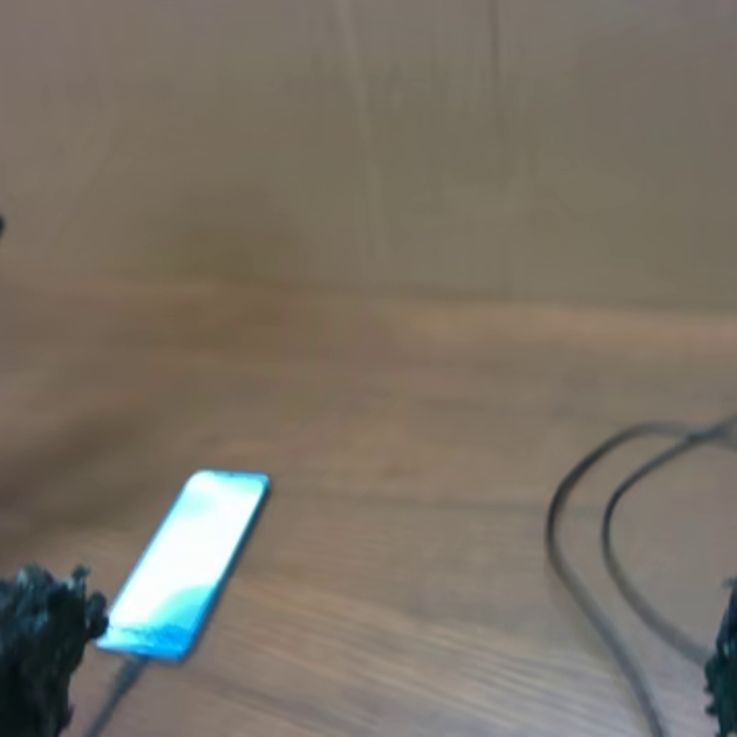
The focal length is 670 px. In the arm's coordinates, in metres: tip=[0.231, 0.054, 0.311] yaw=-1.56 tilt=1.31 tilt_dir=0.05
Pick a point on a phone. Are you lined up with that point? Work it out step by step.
Phone: pixel (161, 610)
Going straight down, the gripper lands: below the image
Gap right in the image ≈ -0.228 m
Gap up in the image ≈ 0.204 m
Image right, in the arm's axes = (cos(yaw), sin(yaw)) = (cos(-1.56), sin(-1.56)) = (0.011, -1.000)
Image up, in the arm's axes = (-sin(yaw), cos(yaw)) = (1.000, 0.011)
Move = gap right · image right + gap up · image up = -0.228 · (0.011, -1.000) + 0.204 · (1.000, 0.011) = (0.201, 0.230) m
Goal = tip + move = (0.231, 0.054) + (0.201, 0.230) = (0.432, 0.284) m
Distance to move = √(0.201² + 0.230²) = 0.305 m
Lined up (within 0.02 m)? 0.305 ≥ 0.02, so no
